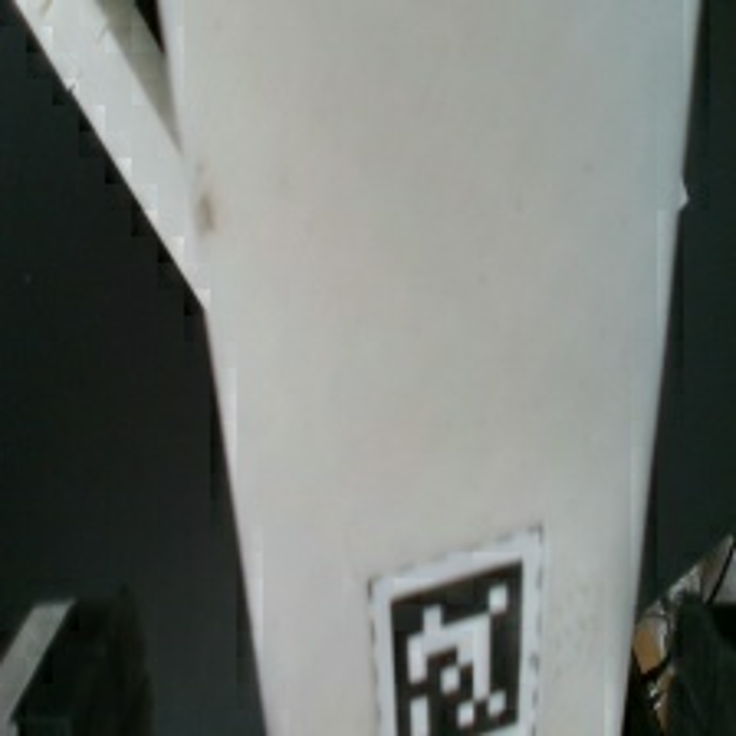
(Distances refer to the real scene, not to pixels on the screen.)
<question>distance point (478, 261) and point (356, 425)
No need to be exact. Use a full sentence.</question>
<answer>The 3D distance between point (478, 261) and point (356, 425) comes to 2 centimeters.</answer>
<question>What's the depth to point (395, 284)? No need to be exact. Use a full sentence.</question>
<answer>The image puts point (395, 284) at a depth of 6 centimeters.</answer>
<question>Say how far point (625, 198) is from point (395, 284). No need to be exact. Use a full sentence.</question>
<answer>The estimated distance from point (395, 284) to point (625, 198) is 3 centimeters.</answer>
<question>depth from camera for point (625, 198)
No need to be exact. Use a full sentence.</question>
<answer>From the lens, point (625, 198) is about 6 centimeters away.</answer>
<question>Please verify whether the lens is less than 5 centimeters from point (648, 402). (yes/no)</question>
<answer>no</answer>
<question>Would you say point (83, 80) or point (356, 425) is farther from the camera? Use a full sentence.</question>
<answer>Comparing point (83, 80) with point (356, 425), the object at greater depth is point (83, 80).</answer>
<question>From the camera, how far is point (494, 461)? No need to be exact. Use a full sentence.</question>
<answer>Point (494, 461) has a depth from the camera of 7 centimeters.</answer>
